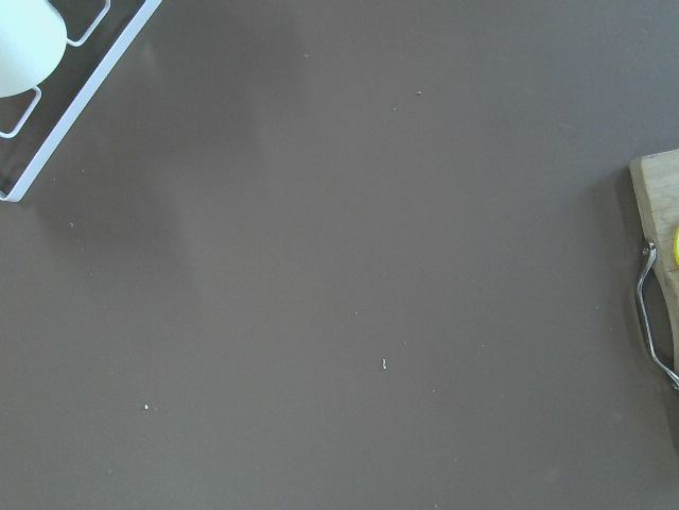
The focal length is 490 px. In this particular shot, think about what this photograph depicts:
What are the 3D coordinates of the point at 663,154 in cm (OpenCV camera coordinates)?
(23.4, -7.5, 35.6)

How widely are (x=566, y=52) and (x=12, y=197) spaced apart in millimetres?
437

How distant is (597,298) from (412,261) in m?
0.141

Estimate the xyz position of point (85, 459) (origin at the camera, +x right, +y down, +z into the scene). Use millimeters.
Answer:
(-199, 157, 384)

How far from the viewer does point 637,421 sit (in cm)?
37.0

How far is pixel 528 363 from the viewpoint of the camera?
0.372 meters

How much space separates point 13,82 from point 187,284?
17.1 cm

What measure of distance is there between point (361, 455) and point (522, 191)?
0.234 meters

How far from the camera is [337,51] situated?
0.376 m

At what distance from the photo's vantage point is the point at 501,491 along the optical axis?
373 millimetres

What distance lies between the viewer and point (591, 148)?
370mm

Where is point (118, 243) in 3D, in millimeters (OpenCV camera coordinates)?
(-172, -11, 382)

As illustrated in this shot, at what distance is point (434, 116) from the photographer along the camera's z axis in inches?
14.72

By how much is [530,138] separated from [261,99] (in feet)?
0.677

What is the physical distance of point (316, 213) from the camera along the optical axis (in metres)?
0.377

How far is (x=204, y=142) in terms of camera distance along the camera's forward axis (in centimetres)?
38.0

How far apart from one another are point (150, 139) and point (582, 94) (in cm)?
33.1

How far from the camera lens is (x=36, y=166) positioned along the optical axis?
1.248 ft
